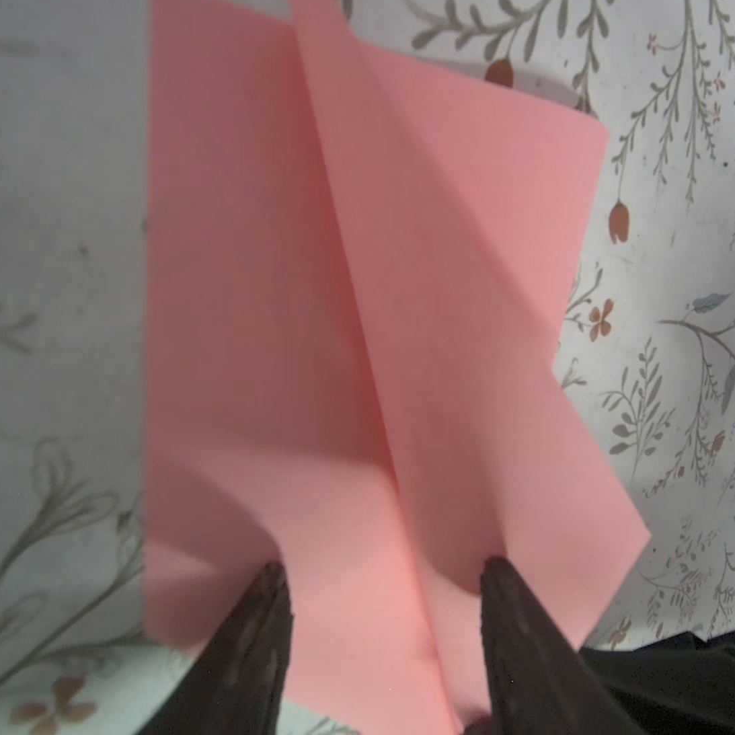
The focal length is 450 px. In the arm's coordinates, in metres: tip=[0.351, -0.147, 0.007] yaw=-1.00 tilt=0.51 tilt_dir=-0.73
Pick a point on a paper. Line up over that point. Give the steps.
Paper: at (362, 369)
Where the gripper would land: (364, 553)
Gap right in the image ≈ 0.000 m
Gap up in the image ≈ 0.043 m
Image right, in the arm's axes = (cos(yaw), sin(yaw)) = (cos(-1.00), sin(-1.00)) = (0.540, -0.841)
Image up, in the arm's axes = (-sin(yaw), cos(yaw)) = (0.841, 0.540)
Move = gap right × image right + gap up × image up = 0.000 × (0.540, -0.841) + 0.043 × (0.841, 0.540) = (0.036, 0.023) m
Goal = tip + move = (0.351, -0.147) + (0.036, 0.023) = (0.387, -0.124) m
Distance to move = √(0.036² + 0.023²) = 0.043 m
Lined up before the move (within 0.02 m)? 0.043 ≥ 0.02, so no
